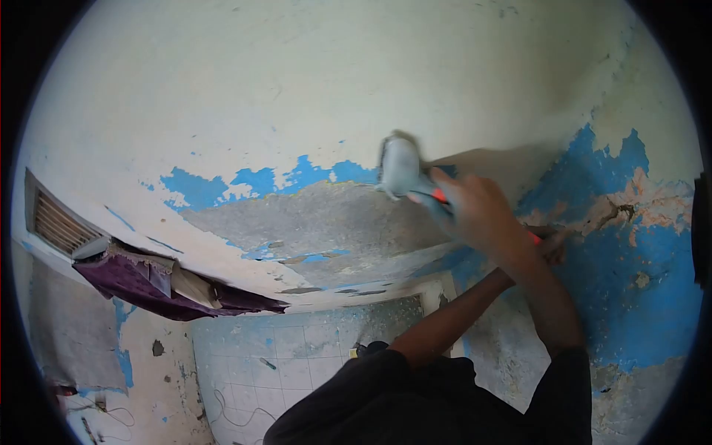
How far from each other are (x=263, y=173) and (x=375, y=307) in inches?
72.66

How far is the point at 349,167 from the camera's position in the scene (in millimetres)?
254

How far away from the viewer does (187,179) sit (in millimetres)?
212

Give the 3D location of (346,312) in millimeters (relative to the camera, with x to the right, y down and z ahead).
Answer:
(-131, 708, 1908)

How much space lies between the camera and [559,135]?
213mm

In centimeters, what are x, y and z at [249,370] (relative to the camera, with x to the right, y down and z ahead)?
(-107.4, 133.9, 169.9)

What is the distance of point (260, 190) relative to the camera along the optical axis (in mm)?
264

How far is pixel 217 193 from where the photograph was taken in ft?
0.82

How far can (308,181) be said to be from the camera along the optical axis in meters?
0.27

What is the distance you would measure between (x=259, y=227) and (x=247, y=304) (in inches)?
30.69

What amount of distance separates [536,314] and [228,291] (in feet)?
3.11

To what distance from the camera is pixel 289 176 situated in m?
0.25

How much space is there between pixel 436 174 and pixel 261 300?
40.02 inches

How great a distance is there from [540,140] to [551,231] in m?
0.14

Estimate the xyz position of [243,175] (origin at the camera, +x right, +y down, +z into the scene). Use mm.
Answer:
(-136, -64, 233)

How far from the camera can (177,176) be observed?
0.20 metres

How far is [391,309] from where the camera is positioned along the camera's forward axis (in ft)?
6.13

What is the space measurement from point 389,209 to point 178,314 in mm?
1271

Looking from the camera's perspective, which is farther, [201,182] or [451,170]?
[451,170]
